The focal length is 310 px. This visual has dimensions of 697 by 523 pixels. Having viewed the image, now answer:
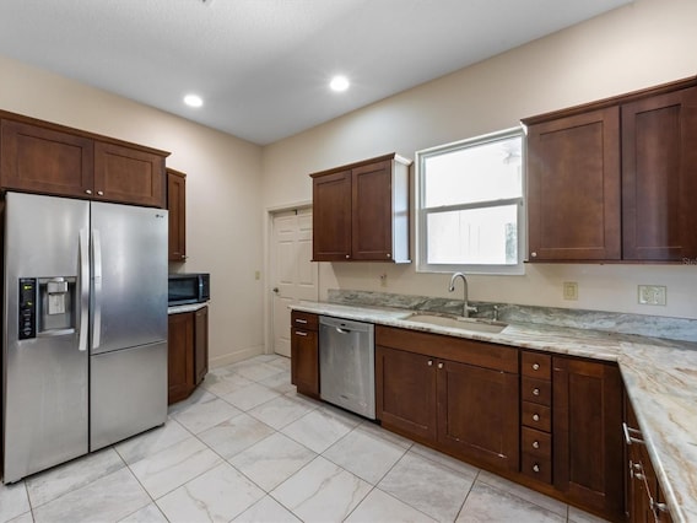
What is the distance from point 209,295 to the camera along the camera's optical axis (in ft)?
11.1

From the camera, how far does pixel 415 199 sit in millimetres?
3050

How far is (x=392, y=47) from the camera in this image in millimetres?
2488

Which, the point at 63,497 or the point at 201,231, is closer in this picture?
the point at 63,497

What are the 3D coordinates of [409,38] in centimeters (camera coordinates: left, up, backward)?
(-45, 170, -240)

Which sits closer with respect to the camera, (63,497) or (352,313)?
(63,497)

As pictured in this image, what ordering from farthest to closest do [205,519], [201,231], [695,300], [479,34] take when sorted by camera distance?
[201,231] → [479,34] → [695,300] → [205,519]

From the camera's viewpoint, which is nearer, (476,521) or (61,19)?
(476,521)

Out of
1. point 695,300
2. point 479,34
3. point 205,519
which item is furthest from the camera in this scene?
point 479,34

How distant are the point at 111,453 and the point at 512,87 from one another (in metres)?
4.13

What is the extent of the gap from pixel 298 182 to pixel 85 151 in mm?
2295

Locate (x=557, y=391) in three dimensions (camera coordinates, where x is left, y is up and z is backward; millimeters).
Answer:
(-1175, -731, -1820)

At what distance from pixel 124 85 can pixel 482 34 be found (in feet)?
10.5

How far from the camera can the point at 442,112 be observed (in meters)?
2.90

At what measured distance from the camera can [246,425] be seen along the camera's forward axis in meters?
2.59

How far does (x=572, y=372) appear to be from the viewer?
1772mm

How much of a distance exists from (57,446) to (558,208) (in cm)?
365

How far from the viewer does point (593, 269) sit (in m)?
2.23

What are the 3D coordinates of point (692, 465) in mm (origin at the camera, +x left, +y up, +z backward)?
(-859, -512, -825)

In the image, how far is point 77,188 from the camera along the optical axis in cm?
210

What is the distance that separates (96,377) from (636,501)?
3.05 metres

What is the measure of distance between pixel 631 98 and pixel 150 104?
13.4ft

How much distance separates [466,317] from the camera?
8.68 ft
